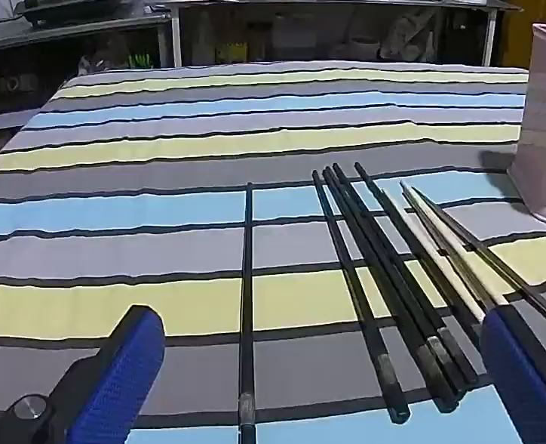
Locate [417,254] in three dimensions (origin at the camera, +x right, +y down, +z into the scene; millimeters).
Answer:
(94, 22, 292)

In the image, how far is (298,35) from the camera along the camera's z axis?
5.149ft

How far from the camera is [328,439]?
0.627 feet

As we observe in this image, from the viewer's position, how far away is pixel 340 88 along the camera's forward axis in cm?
56.7

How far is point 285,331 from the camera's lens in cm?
24.6

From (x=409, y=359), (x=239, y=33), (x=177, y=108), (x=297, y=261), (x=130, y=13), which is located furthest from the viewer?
(x=239, y=33)

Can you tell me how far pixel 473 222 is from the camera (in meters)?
0.319

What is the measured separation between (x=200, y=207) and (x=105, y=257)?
0.085 m

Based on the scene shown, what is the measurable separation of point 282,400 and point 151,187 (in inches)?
8.82

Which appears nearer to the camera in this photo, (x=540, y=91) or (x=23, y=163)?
(x=540, y=91)

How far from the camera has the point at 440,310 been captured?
0.252 meters

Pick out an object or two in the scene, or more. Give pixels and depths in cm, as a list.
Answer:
- striped tablecloth (148, 139): 45.1 cm

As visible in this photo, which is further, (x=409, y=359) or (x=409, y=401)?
(x=409, y=359)

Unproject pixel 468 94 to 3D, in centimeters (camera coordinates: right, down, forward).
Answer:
(26.1, -16.9, 56.4)

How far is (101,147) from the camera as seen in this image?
1.434ft

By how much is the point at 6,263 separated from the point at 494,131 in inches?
18.91

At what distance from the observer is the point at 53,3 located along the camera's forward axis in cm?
111.4

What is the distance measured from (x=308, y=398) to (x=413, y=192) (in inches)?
7.89
